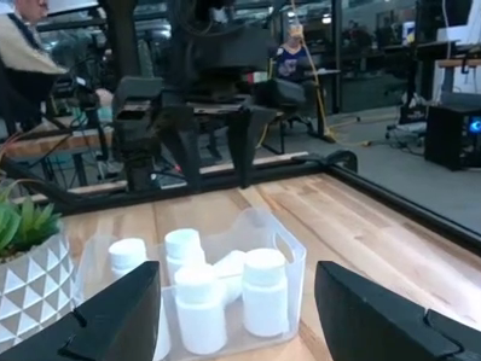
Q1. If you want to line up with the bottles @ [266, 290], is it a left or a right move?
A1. right

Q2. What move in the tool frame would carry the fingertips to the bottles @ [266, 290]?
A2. right: 34 mm, down: 111 mm, forward: 179 mm

